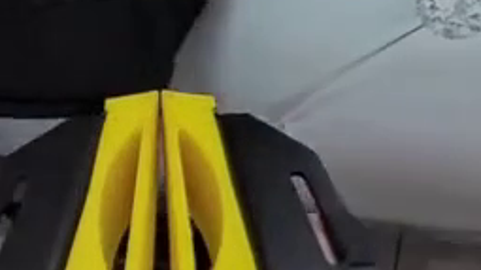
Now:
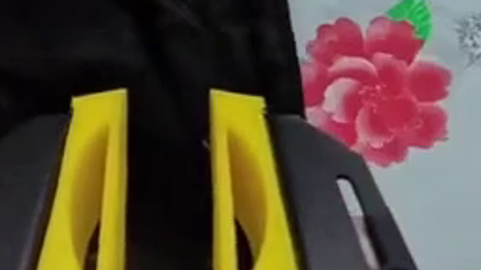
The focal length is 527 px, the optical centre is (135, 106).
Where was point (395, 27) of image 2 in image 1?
out of view
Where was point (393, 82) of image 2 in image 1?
out of view
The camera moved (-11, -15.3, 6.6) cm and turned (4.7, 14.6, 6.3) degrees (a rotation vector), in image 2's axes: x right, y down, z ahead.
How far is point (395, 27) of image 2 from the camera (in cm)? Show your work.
Match in image 1: out of view, so can't triangulate
Depth ≈ 28.0 cm
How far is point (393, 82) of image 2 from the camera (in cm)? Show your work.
Match in image 1: out of view, so can't triangulate
Depth ≈ 27.0 cm
